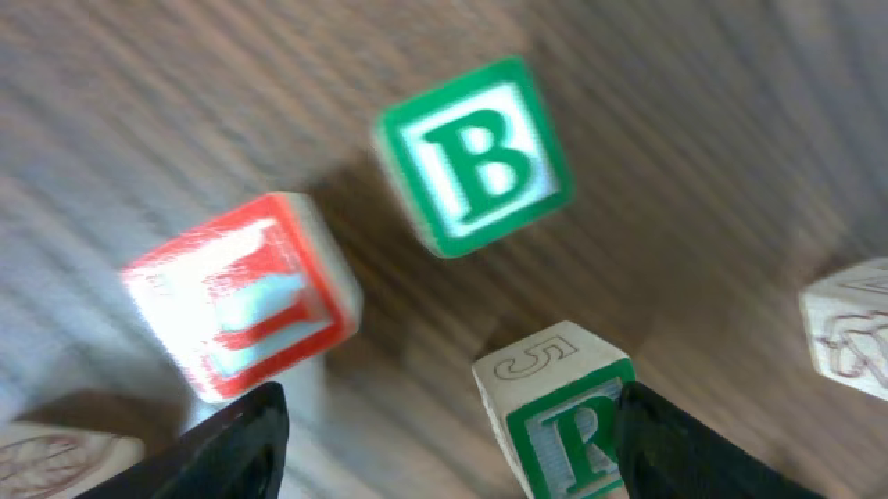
Tell me how far into the scene the pale wooden cube at (842, 300) sits, measured from the camera.
(1) 8.1 inches
(2) 4.8 inches
(2) 4.8 inches
Compute the x-y correction (gripper frame, no approach) needed to point the gripper at the red-faced cube at (244, 290).
(1) left: 1.4 inches, then up: 1.2 inches
(2) right: 1.4 inches, then up: 1.2 inches
(3) right: 1.4 inches, then down: 1.2 inches
(4) left: 1.4 inches, then down: 1.2 inches
(1) left: 1.4 inches, then up: 1.2 inches
What lateral correction lines the TCP up with the pale wooden cube at (842, 300)?
(1) right: 4.3 inches
(2) left: 4.3 inches
(1) right: 4.3 inches
Quick one: depth of the red-faced cube at (244, 290)?
(1) 3.1 inches
(2) 2.1 inches
(3) 0.9 inches
(4) 1.4 inches
(1) 3.1 inches
